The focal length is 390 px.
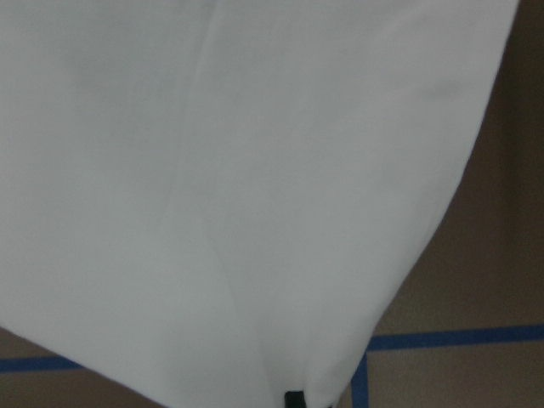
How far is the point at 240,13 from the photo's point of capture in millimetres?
194

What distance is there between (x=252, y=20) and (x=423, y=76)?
0.293 ft

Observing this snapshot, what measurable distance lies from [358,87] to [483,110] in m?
0.06

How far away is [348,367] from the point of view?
0.20 meters

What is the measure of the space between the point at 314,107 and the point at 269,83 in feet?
0.09

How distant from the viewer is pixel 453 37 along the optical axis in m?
0.19

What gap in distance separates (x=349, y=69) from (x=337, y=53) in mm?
10

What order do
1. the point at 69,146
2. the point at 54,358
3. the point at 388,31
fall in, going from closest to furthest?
the point at 388,31 < the point at 69,146 < the point at 54,358

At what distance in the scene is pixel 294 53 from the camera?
199mm

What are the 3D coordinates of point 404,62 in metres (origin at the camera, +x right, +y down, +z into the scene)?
(0.065, -0.069, 0.194)

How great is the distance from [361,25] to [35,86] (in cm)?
17.1

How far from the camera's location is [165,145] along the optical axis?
212 millimetres

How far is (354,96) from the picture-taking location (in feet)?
0.65

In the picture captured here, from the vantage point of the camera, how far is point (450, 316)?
22.3 centimetres

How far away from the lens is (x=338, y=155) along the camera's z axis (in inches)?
7.94

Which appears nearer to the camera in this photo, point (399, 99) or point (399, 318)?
point (399, 99)

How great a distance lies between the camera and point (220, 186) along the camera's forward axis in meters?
0.21

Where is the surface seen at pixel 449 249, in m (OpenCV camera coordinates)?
(0.096, 0.025, 0.214)

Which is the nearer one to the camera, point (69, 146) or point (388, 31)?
point (388, 31)

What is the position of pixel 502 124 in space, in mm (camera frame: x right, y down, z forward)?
(115, -39, 197)

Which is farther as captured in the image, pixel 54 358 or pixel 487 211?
pixel 54 358

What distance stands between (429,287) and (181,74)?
17.7 cm

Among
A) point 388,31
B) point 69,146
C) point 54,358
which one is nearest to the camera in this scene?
point 388,31
